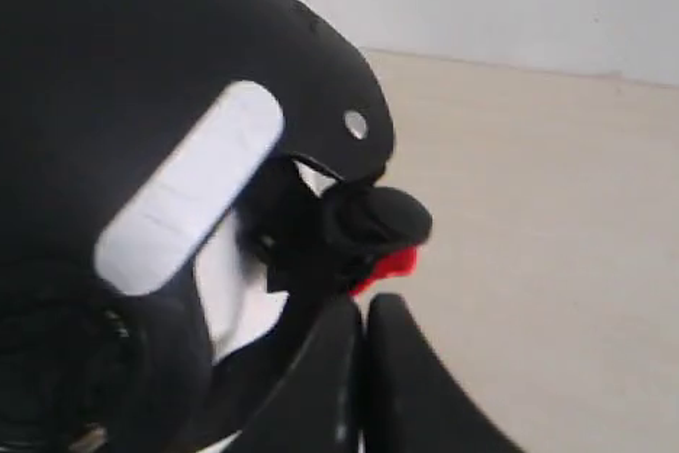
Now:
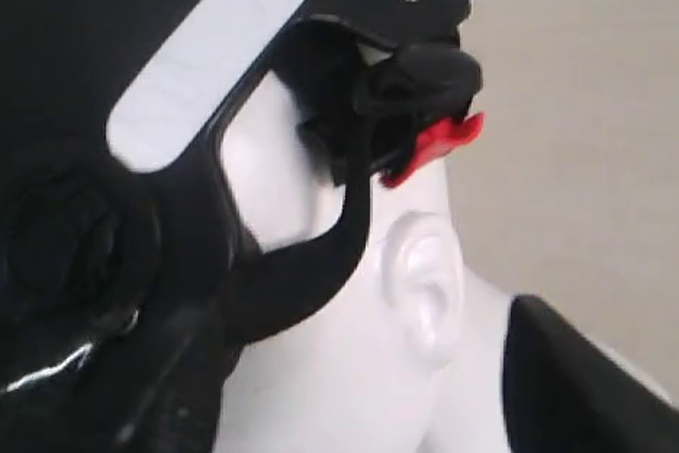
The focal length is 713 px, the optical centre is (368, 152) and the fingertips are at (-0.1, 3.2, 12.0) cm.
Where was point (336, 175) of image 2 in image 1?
[273, 282]
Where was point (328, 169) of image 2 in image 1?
[262, 274]
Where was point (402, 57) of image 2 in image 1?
[372, 204]
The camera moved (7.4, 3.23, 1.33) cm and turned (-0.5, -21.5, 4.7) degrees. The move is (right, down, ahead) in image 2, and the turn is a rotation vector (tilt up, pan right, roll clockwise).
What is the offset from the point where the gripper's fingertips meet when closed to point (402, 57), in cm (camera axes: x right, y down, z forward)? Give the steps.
Same point in image 1: (372, 204)
Lens distortion: small
With the camera's turn undone = (372, 204) rotated by (0.5, 21.5, -4.7) degrees = (658, 189)
Disparity in x = 658 - 402 = 256 px
Pixels from centre = 658 - 368 = 290 px
Depth = (focal length · move right - pixels from centre · move ahead) / disparity = (713 · 7.4 - 290 · 1.33) / 256 = (5276.2 - 385.7) / 256 = 4890.5 / 256 = 19.1 cm
Right of the camera = (x - centre x) · depth / focal length = (402 - 368) · 19.1 / 713 = 0.9 cm
Down from the camera = (y - centre y) · depth / focal length = (57 - 152) · 19.1 / 713 = -2.5 cm
Offset = (right, down, depth) - fingertips = (0.9, -2.5, 19.1) - (-0.1, 3.2, 12.0) = (1.0, -5.7, 7.1) cm
If I closed now, would that point be between the fingertips? no
